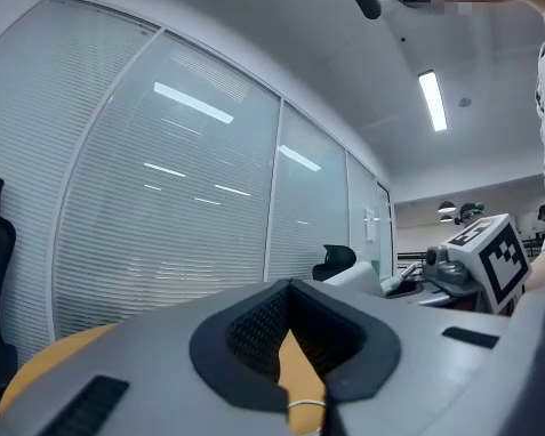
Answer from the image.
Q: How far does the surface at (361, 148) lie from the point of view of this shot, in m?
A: 2.397
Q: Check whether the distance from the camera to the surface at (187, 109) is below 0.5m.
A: no
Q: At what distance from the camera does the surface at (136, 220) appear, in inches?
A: 26.7
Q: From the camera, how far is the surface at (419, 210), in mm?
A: 3718
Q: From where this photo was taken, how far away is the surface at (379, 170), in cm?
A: 294.2
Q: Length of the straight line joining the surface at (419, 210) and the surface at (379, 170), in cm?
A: 214.4
